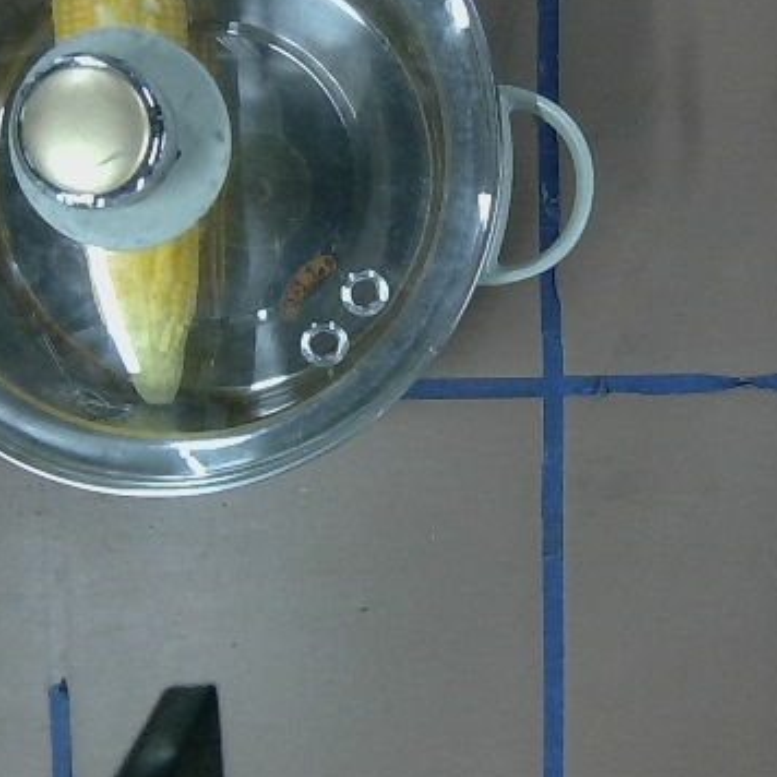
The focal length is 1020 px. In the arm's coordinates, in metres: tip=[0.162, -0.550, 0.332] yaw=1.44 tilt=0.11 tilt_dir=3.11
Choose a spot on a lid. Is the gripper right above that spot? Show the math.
Lid: pixel (160, 121)
Going straight down, the gripper lands at: (483, 452)
Offset right in the picture ≈ -0.096 m
Offset up in the picture ≈ 0.123 m
Picture right, in the arm's axes = (cos(yaw), sin(yaw)) = (cos(1.44), sin(1.44)) = (0.130, 0.991)
Picture up, in the arm's axes = (-sin(yaw), cos(yaw)) = (-0.991, 0.130)
Move = offset right × picture right + offset up × picture up = -0.096 × (0.130, 0.991) + 0.123 × (-0.991, 0.130) = (-0.134, -0.079) m
New position = tip + move = (0.162, -0.550) + (-0.134, -0.079) = (0.028, -0.629) m
Distance to move = √((-0.134)² + (-0.079)²) = 0.156 m
Lined up (within 0.02 m)? 0.156 ≥ 0.02, so no
